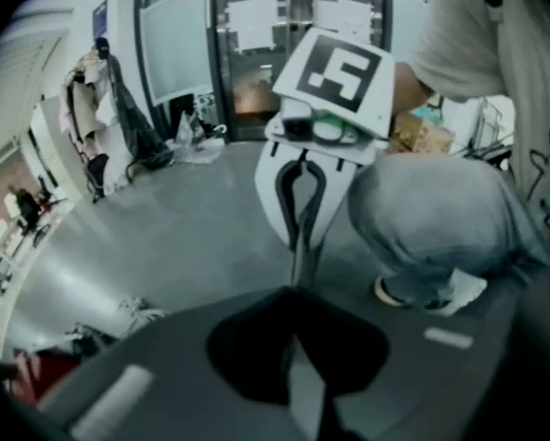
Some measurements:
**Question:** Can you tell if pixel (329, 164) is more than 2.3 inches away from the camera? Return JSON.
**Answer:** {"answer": true}

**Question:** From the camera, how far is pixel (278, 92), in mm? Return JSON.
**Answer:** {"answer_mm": 102}

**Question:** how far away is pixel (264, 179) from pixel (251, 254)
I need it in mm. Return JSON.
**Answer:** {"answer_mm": 511}

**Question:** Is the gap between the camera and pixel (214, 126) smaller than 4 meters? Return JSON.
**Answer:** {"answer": true}

